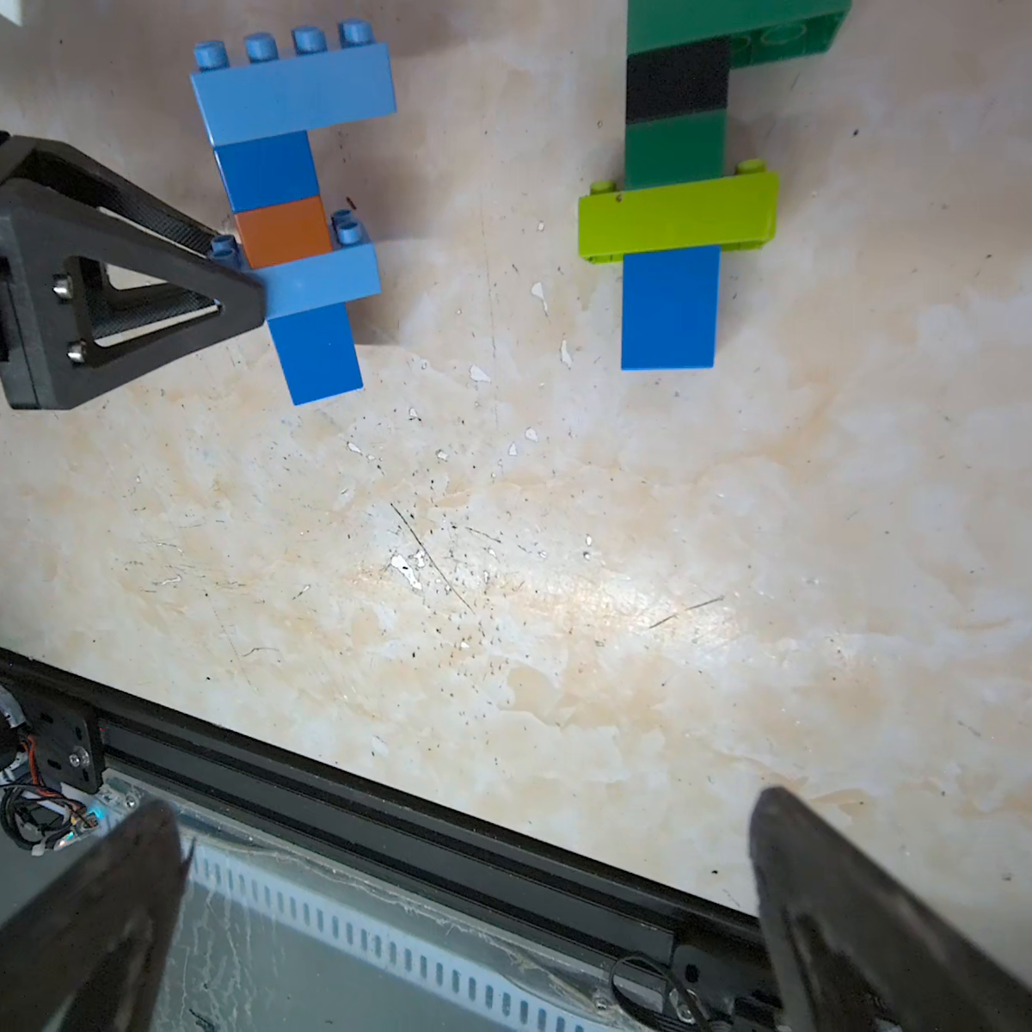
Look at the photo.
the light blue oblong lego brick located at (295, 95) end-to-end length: 6.5 cm
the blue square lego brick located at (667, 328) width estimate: 3.1 cm
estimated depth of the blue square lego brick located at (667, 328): 20.5 cm
